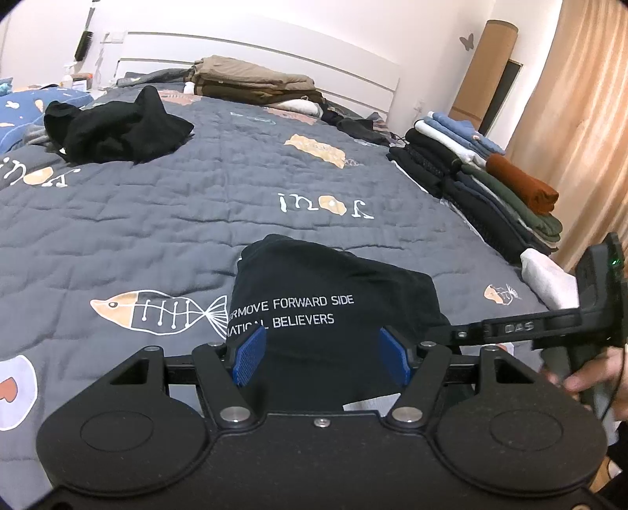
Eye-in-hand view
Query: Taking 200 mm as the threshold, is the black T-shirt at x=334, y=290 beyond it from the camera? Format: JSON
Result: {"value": true}
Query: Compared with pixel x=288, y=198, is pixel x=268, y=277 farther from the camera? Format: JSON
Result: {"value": false}
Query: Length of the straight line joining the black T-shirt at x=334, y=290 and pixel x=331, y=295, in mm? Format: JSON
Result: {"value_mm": 5}
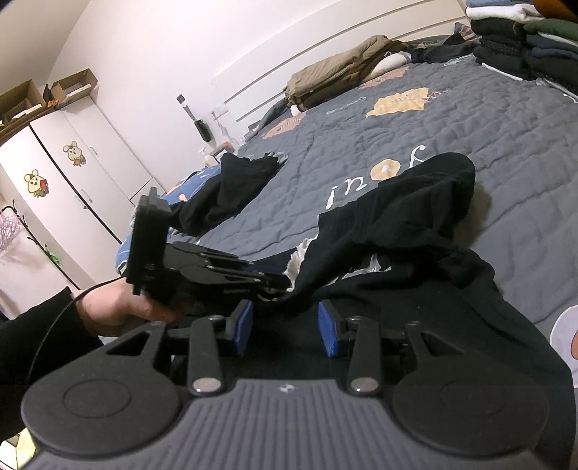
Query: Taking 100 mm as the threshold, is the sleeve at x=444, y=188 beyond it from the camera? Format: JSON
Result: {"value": true}
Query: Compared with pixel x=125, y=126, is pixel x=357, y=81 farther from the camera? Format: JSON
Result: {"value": false}
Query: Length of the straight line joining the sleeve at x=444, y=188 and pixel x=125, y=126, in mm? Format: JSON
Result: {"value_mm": 2682}
